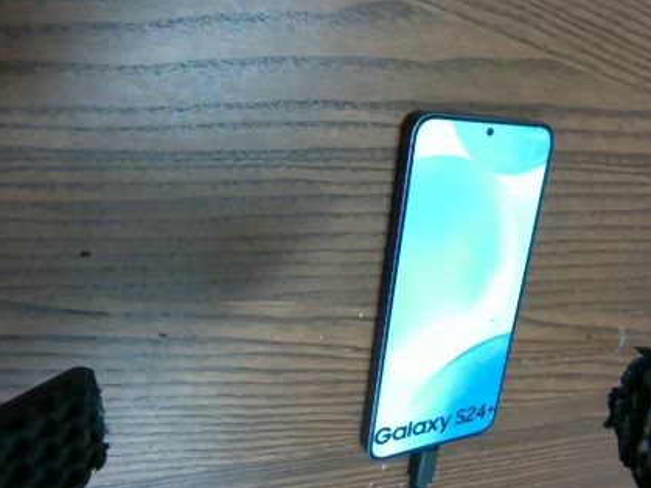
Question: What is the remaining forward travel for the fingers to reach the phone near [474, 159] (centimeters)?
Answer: 12.4

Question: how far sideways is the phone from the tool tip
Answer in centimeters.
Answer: right by 5.3

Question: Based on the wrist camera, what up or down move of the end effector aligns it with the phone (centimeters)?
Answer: up by 0.3

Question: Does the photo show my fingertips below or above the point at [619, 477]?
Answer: above

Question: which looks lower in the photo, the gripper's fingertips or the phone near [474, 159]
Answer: the gripper's fingertips

